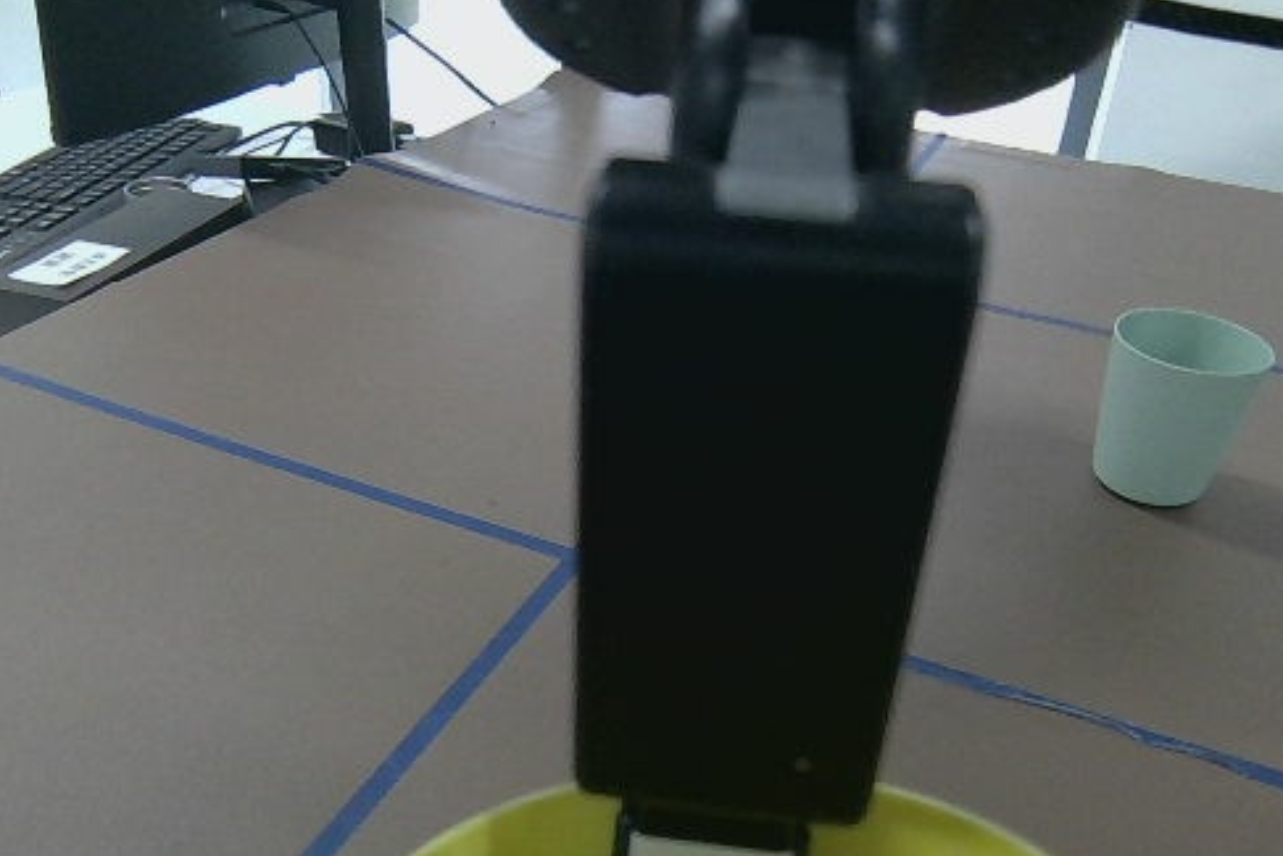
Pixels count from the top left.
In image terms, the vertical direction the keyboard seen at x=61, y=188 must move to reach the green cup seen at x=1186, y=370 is down.
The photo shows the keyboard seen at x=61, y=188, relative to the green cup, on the left.
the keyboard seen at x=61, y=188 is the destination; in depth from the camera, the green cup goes farther
